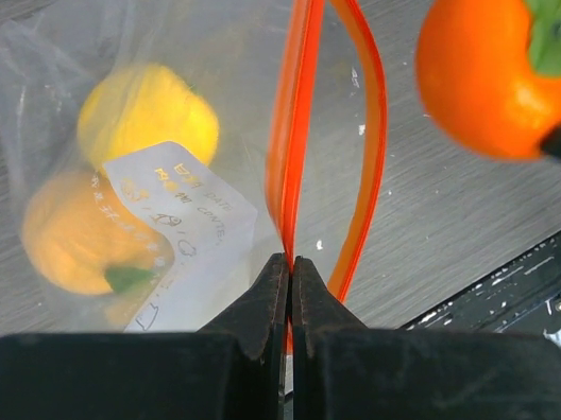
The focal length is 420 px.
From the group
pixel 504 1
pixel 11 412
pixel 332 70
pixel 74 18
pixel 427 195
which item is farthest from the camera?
pixel 427 195

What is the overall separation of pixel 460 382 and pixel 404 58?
0.366 meters

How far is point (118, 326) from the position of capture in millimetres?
321

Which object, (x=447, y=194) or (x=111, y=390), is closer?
(x=111, y=390)

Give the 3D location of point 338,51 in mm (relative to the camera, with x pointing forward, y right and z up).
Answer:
(340, 47, 130)

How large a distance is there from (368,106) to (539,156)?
8.40 inches

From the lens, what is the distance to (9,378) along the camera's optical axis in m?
0.033

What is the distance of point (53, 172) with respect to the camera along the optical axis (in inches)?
11.86

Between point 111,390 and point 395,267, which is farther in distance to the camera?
point 395,267

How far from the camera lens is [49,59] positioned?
290mm

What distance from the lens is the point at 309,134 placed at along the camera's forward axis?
344mm

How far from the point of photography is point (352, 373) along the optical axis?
0.106ft

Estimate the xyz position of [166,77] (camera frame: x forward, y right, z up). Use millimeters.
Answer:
(304, -82, 96)

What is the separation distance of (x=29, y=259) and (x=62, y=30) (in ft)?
0.538

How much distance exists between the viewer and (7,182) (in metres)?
0.296

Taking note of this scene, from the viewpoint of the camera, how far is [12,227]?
0.301m

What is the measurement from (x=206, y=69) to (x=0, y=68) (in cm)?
13.7

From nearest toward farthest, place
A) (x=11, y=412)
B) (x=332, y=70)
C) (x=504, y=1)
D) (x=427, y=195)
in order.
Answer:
(x=11, y=412)
(x=504, y=1)
(x=332, y=70)
(x=427, y=195)

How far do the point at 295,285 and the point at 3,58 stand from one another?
0.929ft

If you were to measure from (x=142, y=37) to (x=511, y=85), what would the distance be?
0.256 metres

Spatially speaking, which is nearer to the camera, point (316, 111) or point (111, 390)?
point (111, 390)

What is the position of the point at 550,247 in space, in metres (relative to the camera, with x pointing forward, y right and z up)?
(0.432, 0.289, -0.040)

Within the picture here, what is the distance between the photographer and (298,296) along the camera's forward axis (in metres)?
0.102
